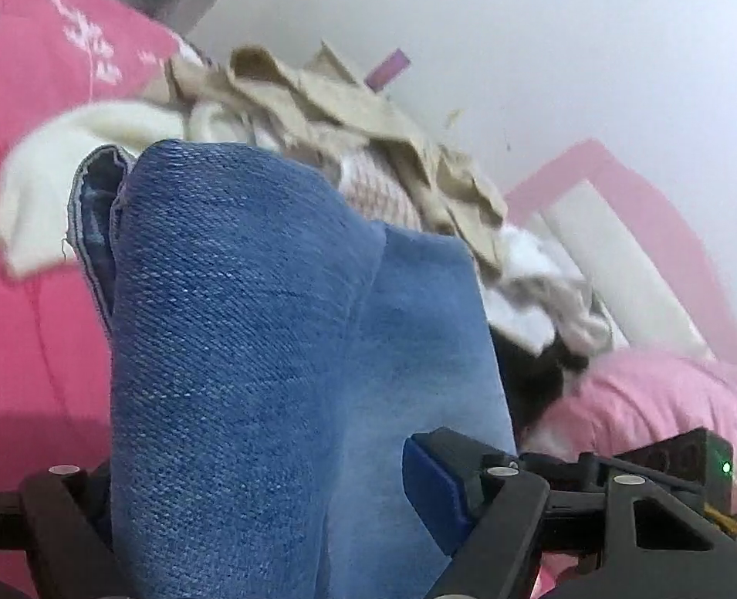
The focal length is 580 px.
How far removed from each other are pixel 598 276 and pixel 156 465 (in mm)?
1683

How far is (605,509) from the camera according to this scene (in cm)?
8.9

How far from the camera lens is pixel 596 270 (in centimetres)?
161.8

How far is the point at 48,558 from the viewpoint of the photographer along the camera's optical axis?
0.210ft

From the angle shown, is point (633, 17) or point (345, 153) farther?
point (633, 17)

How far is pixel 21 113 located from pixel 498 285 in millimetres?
558

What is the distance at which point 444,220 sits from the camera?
614mm

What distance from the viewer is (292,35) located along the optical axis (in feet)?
6.071

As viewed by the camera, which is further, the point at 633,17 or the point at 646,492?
the point at 633,17

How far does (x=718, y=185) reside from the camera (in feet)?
4.997

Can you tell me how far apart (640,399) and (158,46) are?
80.1 centimetres

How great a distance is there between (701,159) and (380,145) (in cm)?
142.6

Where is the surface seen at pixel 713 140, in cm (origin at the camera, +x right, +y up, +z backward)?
(109.8, 49.0, -154.2)

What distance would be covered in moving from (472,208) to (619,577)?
0.680 meters

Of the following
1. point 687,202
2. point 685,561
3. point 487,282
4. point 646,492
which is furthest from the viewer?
point 687,202

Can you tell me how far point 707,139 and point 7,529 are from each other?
6.349 feet

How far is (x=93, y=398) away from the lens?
305 mm

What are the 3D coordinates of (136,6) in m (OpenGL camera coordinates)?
(-0.759, 1.012, -1.685)

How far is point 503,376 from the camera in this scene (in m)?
0.710

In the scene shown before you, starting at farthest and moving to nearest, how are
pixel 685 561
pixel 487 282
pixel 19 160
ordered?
pixel 487 282 > pixel 19 160 > pixel 685 561

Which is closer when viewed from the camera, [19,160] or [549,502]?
[549,502]

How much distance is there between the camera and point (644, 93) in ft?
5.443

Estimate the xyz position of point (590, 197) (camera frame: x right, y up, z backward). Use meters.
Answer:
(0.687, 0.308, -1.672)
